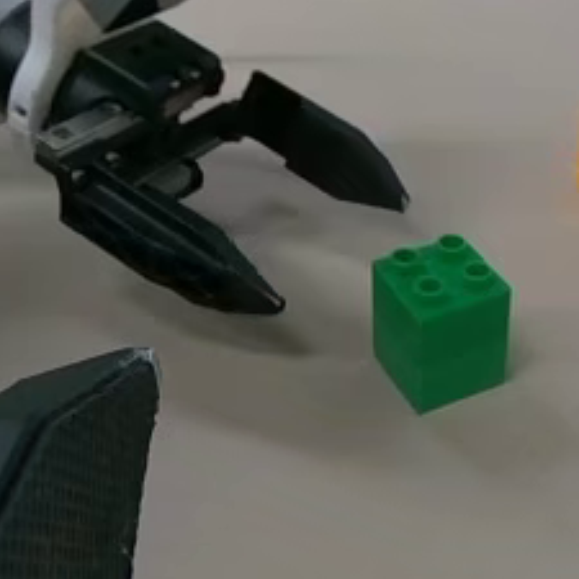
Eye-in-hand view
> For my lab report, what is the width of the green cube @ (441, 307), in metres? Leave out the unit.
0.041
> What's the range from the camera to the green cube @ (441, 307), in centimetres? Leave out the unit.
29.1
